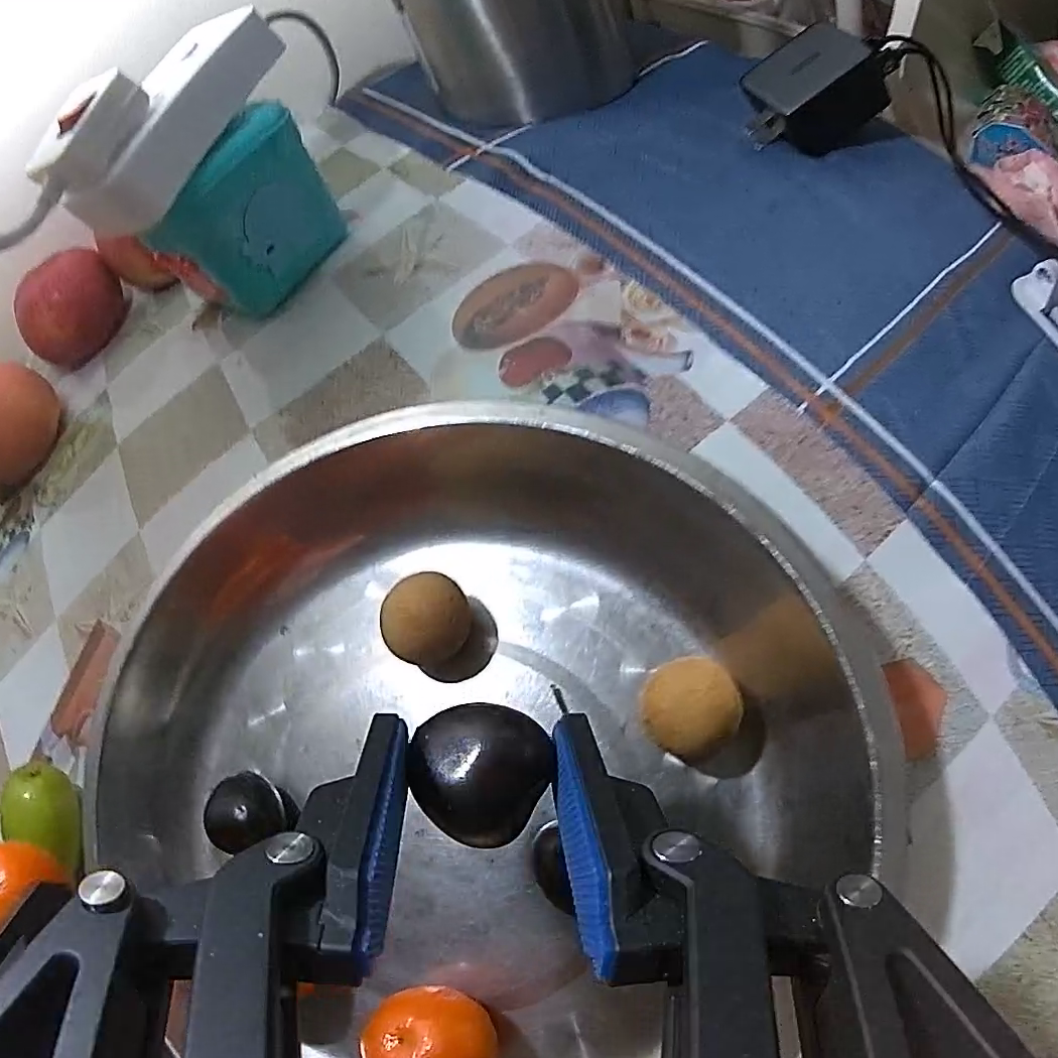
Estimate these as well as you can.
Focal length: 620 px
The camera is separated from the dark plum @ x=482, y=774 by 108 millimeters.
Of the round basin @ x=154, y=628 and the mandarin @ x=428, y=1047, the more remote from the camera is the round basin.
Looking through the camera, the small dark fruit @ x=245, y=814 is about 164 millimeters away.
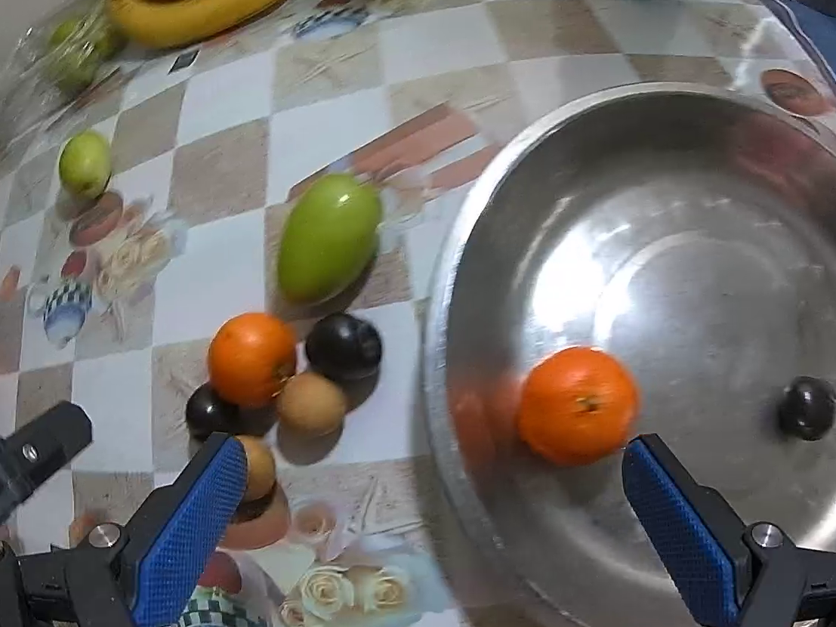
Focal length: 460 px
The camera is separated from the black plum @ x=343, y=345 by 162 millimeters.
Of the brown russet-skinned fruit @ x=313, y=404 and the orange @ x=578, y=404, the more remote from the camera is the brown russet-skinned fruit.
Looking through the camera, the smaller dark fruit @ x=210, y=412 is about 162 millimeters away.
